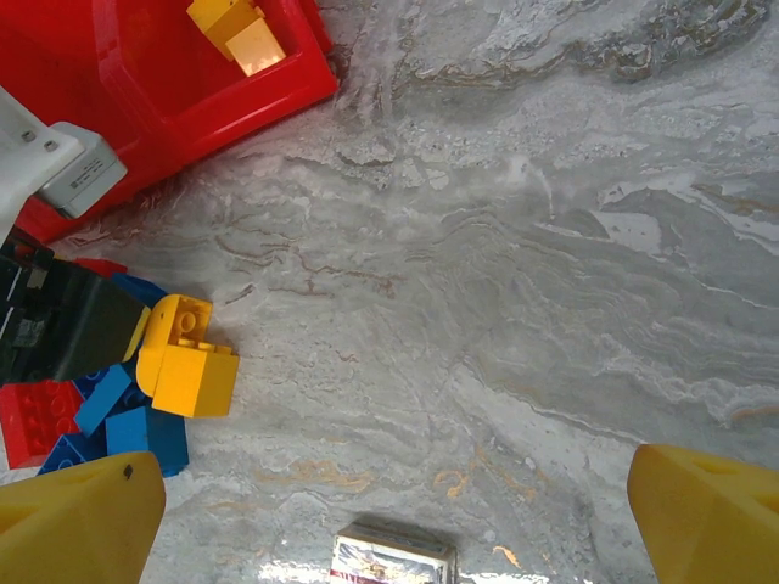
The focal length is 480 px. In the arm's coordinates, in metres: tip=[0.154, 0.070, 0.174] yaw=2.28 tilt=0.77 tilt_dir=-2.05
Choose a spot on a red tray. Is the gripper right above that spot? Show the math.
Red tray: at (125, 69)
Spot straight below the gripper: (504, 436)
Error right in the image ≈ -0.195 m
Error up in the image ≈ 0.215 m
Image right, in the arm's axes = (cos(yaw), sin(yaw)) = (cos(2.28), sin(2.28)) = (-0.651, 0.759)
Image up, in the arm's axes = (-sin(yaw), cos(yaw)) = (-0.759, -0.651)
Move = error right × image right + error up × image up = -0.195 × (-0.651, 0.759) + 0.215 × (-0.759, -0.651) = (-0.036, -0.288) m
Target = tip + move = (0.154, 0.070) + (-0.036, -0.288) = (0.118, -0.218) m
Length of the move = √((-0.036)² + (-0.288)²) = 0.290 m
Lined up (within 0.02 m)? 0.290 ≥ 0.02, so no
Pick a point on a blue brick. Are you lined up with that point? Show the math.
Blue brick: at (141, 428)
Spot straight below the gripper: (504, 436)
Error right in the image ≈ -0.207 m
Error up in the image ≈ 0.006 m
Image right, in the arm's axes = (cos(yaw), sin(yaw)) = (cos(2.28), sin(2.28)) = (-0.651, 0.759)
Image up, in the arm's axes = (-sin(yaw), cos(yaw)) = (-0.759, -0.651)
Move = error right × image right + error up × image up = -0.207 × (-0.651, 0.759) + 0.006 × (-0.759, -0.651) = (0.130, -0.161) m
Target = tip + move = (0.154, 0.070) + (0.130, -0.161) = (0.284, -0.091) m
Length of the move = √(0.130² + (-0.161)²) = 0.207 m
Lined up (within 0.02 m)? 0.207 ≥ 0.02, so no
